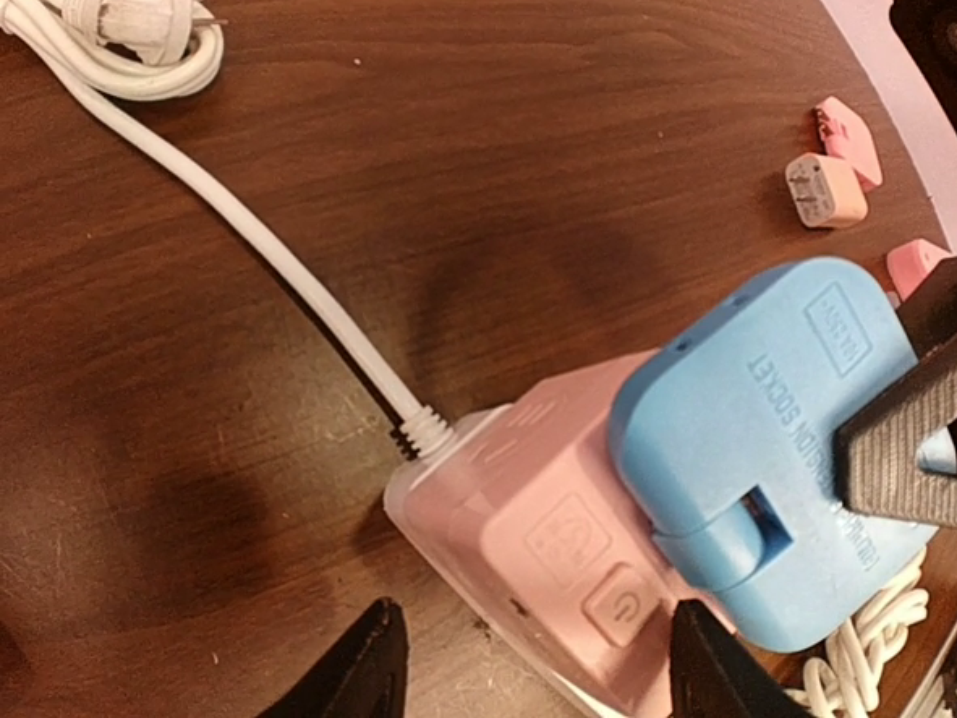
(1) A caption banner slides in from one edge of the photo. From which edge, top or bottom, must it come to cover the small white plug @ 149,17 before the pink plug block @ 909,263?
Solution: Top.
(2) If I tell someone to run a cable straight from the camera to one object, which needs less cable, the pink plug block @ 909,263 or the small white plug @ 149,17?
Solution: The small white plug.
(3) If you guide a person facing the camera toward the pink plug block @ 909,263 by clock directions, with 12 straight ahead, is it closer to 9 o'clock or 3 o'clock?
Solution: 9 o'clock.
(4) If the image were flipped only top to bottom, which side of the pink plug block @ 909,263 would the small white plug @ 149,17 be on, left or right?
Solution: Left.
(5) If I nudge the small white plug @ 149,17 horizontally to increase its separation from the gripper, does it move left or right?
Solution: Left.
